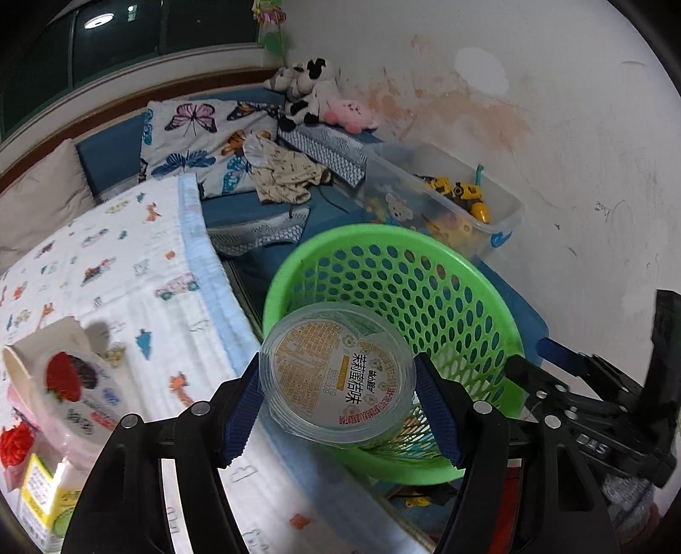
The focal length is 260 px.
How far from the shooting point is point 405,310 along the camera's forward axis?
0.375m

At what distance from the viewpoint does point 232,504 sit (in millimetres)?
120

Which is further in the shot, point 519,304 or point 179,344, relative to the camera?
point 519,304

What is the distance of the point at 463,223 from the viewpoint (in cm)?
53.0

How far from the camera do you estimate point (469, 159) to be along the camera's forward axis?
2.267 feet

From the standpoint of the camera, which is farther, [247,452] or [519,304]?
[519,304]

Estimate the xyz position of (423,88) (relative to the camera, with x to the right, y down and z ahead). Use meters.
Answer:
(0.290, -0.695, 0.671)

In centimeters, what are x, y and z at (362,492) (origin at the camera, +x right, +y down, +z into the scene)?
(1.5, 13.6, 13.7)

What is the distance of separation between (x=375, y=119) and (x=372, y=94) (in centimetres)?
11.5

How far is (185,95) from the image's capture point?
0.866 metres

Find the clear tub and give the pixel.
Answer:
[338,383]

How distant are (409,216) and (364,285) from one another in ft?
1.263

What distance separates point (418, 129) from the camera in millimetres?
784

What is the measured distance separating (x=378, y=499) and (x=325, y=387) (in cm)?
11.1

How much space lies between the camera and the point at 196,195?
33.1 cm

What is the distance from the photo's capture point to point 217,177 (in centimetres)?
81.6

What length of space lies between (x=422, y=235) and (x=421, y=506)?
1.544 feet

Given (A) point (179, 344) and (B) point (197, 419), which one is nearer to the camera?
(B) point (197, 419)

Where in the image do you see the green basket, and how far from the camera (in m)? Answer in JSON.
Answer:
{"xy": [447, 298], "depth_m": 0.325}
